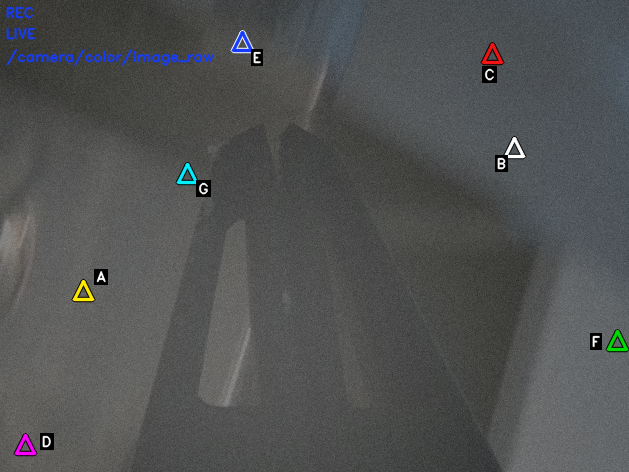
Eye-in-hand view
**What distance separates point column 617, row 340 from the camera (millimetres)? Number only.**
488

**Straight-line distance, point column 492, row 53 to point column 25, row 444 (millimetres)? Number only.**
363

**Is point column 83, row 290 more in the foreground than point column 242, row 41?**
No.

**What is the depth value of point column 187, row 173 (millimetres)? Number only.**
552

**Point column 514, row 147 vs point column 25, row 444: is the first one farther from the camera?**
No.

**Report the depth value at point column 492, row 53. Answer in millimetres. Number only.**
399

